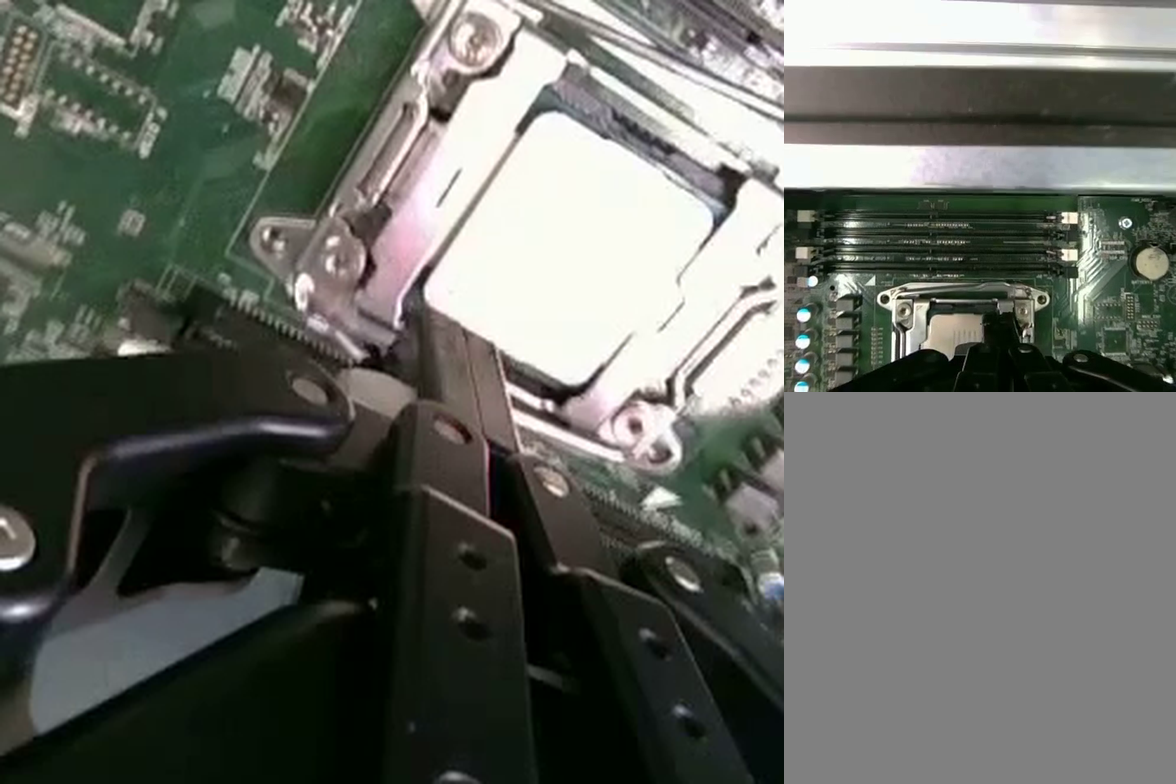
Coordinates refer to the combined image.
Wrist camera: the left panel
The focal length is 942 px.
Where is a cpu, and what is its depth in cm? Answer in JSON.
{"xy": [574, 249], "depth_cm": 17.1}
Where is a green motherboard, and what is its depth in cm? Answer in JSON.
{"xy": [92, 10], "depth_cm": 16.1}
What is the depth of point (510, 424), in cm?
13.6
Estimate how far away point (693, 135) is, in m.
0.163
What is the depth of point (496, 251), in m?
0.172
